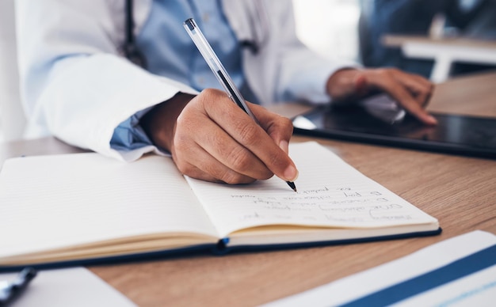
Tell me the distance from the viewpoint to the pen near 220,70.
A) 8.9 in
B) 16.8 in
B
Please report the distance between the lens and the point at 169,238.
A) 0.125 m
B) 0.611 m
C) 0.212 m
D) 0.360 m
D
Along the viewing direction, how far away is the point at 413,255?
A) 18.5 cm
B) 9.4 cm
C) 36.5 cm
C
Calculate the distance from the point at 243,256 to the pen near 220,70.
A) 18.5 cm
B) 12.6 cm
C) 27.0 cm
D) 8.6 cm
B
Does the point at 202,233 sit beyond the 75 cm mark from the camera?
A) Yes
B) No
B
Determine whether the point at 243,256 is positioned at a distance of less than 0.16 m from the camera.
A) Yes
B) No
B
